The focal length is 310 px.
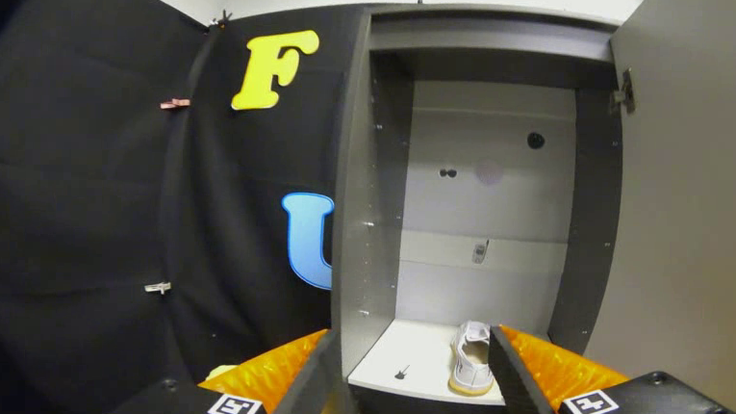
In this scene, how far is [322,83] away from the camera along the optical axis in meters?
0.842

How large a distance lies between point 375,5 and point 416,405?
1.184 meters

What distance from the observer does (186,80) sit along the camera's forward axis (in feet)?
3.035

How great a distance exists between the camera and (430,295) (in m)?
0.637

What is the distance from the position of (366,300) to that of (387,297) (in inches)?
5.07

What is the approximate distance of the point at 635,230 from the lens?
10.29 inches

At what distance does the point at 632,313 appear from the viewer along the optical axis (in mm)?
234

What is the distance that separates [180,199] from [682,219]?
1.152 meters

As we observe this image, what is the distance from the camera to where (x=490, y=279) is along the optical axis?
1.935 feet

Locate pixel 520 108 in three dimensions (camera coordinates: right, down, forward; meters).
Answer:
(0.301, -0.231, 0.555)

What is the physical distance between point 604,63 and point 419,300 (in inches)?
24.17

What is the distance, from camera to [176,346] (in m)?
0.867

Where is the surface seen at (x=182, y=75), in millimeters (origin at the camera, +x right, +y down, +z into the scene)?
(-697, -525, 903)

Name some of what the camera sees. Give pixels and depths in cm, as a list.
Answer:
- white shoe [472, 361]: 41.4 cm
- grey shoe cabinet [362, 226]: 43.0 cm

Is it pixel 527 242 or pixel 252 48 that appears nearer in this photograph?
pixel 527 242

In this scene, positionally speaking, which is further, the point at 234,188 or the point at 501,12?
the point at 234,188

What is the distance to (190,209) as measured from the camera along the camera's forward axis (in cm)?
90.3

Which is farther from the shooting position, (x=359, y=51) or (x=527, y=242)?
(x=527, y=242)
